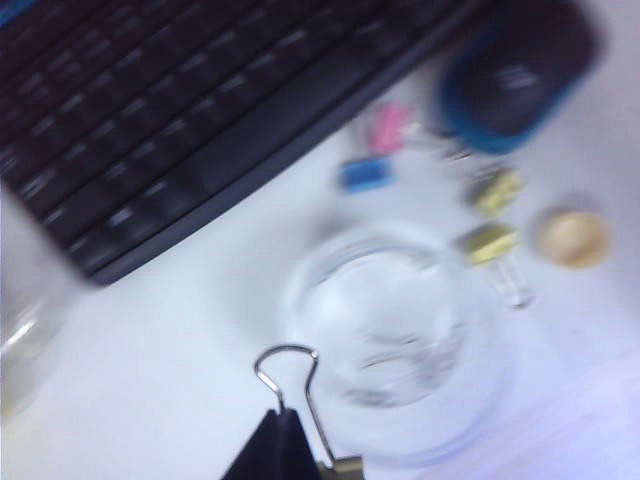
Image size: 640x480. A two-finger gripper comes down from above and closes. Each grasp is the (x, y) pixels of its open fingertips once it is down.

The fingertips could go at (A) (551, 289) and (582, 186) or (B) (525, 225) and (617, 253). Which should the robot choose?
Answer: A

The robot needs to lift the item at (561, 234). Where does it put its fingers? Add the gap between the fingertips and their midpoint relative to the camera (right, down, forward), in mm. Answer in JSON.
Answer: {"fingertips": [[565, 287], [578, 191]], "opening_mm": 54, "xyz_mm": [135, -1, 254]}

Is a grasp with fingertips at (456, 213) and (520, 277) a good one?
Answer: No

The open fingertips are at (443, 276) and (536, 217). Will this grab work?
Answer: Yes

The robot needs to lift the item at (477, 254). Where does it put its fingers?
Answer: [[448, 265], [528, 223]]

